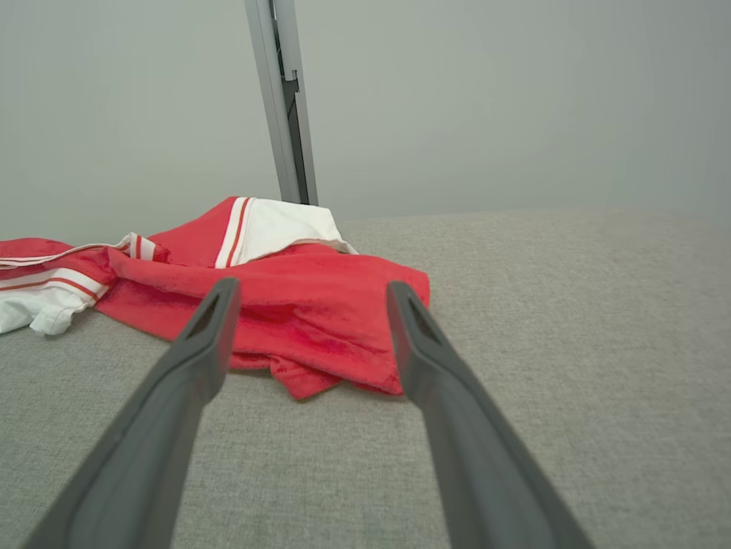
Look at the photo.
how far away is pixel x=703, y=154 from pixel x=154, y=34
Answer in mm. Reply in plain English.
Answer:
As the crow flies, pixel x=154, y=34 to pixel x=703, y=154 is 924 mm.
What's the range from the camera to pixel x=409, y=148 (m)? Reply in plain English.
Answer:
Along the camera's viewing axis, pixel x=409, y=148 is 0.66 m out.
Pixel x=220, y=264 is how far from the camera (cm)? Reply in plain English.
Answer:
From where the picture was taken, pixel x=220, y=264 is about 27 cm away.
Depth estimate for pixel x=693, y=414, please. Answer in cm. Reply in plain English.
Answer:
In camera coordinates, pixel x=693, y=414 has a depth of 20 cm.
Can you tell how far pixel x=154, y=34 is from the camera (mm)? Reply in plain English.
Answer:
In camera coordinates, pixel x=154, y=34 has a depth of 557 mm.
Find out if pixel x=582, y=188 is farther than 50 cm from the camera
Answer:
yes
